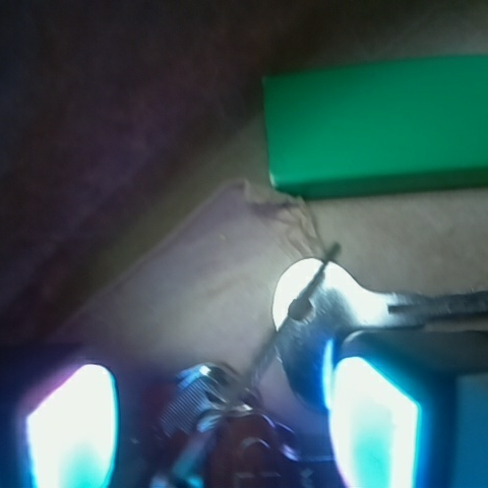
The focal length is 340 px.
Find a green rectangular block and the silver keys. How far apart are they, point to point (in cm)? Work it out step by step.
Green rectangular block: at (398, 122), depth: about 7.3 cm
Silver keys: at (347, 305), depth: about 7.6 cm
Difference in the image plane: about 4.3 cm
Depth difference = 7.6 - 7.3 = 0.3 cm
Straight-line distance = sqrt(difference in the image plane^2 + depth difference^2) = sqrt(4.3^2 + 0.3^2) = 4.3 cm
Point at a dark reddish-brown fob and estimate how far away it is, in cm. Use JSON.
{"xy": [240, 452], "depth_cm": 7.2}
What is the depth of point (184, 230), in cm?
9.0
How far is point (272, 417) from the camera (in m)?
0.075
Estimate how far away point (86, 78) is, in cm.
7.1
